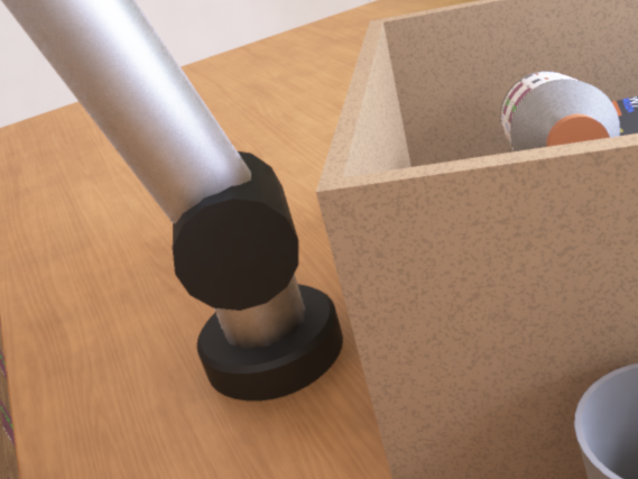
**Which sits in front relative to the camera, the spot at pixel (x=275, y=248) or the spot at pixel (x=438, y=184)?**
spot at pixel (x=438, y=184)

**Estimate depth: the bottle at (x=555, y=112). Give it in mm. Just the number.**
402

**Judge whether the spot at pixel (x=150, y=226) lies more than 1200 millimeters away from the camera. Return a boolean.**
False

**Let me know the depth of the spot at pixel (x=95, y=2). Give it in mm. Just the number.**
460

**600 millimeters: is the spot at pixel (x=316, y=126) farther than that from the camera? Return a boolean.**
True

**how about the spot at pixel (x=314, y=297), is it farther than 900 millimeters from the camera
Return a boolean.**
False

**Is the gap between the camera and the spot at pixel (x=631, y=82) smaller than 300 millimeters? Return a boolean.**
False

